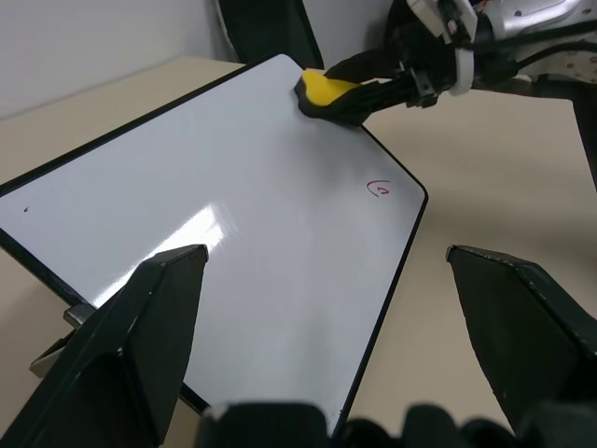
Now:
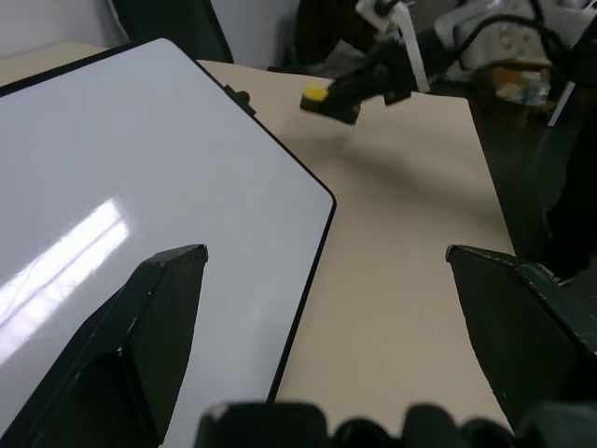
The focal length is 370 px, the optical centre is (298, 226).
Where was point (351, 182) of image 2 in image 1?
[441, 180]
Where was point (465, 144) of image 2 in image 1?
[564, 146]
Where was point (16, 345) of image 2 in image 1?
hidden
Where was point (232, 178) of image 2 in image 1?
[339, 171]
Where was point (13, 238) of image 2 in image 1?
[194, 205]
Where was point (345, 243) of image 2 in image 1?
[435, 234]
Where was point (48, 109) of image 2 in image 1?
[210, 113]
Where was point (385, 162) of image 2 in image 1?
[476, 163]
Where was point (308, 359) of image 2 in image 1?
[400, 327]
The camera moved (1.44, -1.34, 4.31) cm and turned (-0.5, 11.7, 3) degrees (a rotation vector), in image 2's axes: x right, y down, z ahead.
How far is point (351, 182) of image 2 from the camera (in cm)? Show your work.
Same point in image 1: (441, 180)
Lens distortion: small
Corrected for the turn = (441, 180) rotated by (0.5, -11.7, -3) degrees = (357, 174)
Shift in y = 174 − 182 = -8 px, too small to triangulate
Depth ≈ 36.0 cm
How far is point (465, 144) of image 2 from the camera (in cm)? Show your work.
Same point in image 1: (564, 146)
Lens distortion: small
Corrected for the turn = (564, 146) rotated by (0.5, -11.7, -3) degrees = (459, 141)
Shift in x = 459 − 465 = -6 px, too small to triangulate
Depth ≈ 45.1 cm
